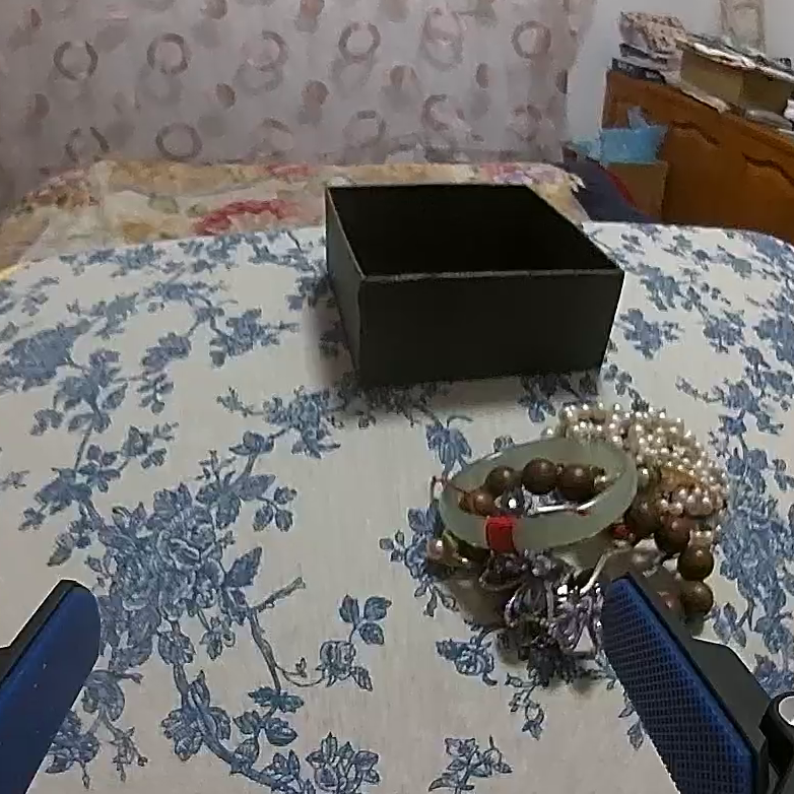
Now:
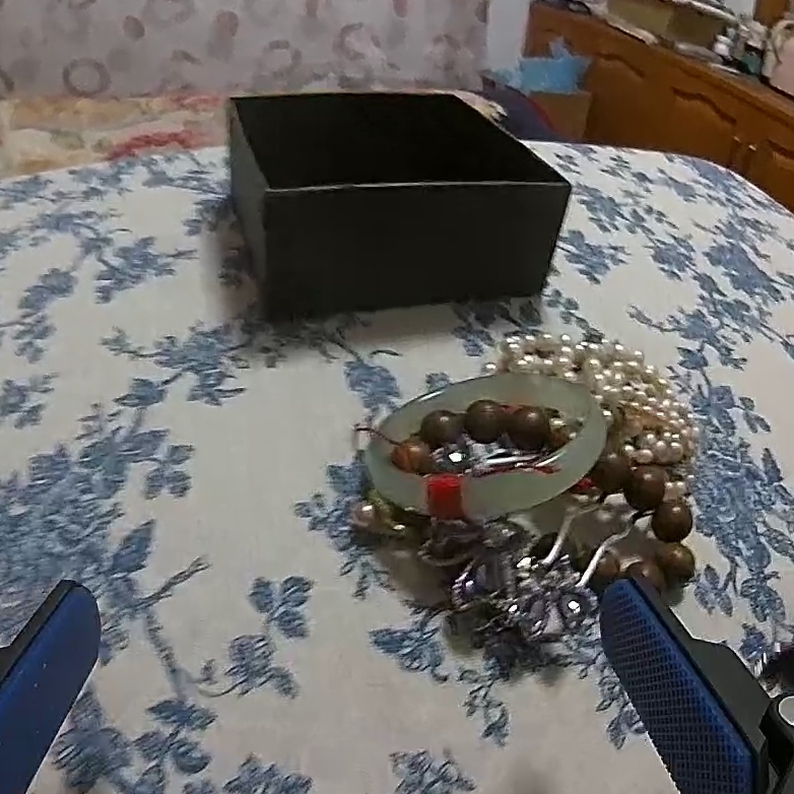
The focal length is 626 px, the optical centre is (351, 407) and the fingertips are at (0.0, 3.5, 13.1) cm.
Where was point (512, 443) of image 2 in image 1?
[562, 495]
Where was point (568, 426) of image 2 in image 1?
[608, 481]
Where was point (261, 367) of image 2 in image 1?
[354, 427]
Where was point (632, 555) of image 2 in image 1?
[658, 590]
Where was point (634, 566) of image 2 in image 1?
[658, 598]
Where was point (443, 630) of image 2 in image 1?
[495, 644]
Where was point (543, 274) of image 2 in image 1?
[601, 351]
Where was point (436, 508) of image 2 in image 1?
[493, 542]
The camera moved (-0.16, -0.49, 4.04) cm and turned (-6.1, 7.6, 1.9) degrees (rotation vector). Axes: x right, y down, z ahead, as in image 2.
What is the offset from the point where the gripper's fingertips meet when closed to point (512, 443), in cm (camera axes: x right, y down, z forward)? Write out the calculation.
In image 1: (562, 495)
Lens distortion: too large to triangulate
Depth ≈ 18.3 cm
Right of the camera = (x − centre x) × depth ÷ focal length = (512 − 351) × 18.3 ÷ 626 = 4.7 cm
Down from the camera = (y − centre y) × depth ÷ focal length = (443 − 407) × 18.3 ÷ 626 = 1.1 cm
From the fingertips = (right, down, depth) − fingertips = (4.7, 1.1, 18.3) − (0.0, 3.5, 13.1) = (4.7, -2.4, 5.2) cm
Between the fingers? no
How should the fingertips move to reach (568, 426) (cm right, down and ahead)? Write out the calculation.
In image 1: (608, 481)
Lens distortion: too large to triangulate
Depth ≈ 17.7 cm
Right of the camera ≈ 6.4 cm
Down from the camera ≈ 0.6 cm
From the fingertips = (right, down, depth) − fingertips = (6.4, 0.6, 17.7) − (0.0, 3.5, 13.1) = (6.4, -2.9, 4.6) cm
Between the fingers? no
